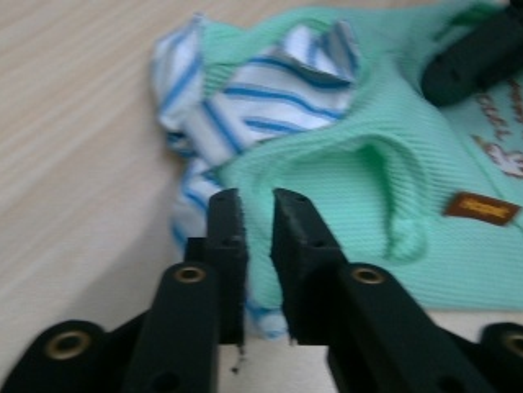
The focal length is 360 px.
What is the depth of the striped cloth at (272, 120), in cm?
14.5
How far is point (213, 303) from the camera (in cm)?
6.1
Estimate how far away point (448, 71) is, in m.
0.147
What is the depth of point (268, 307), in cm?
12.2
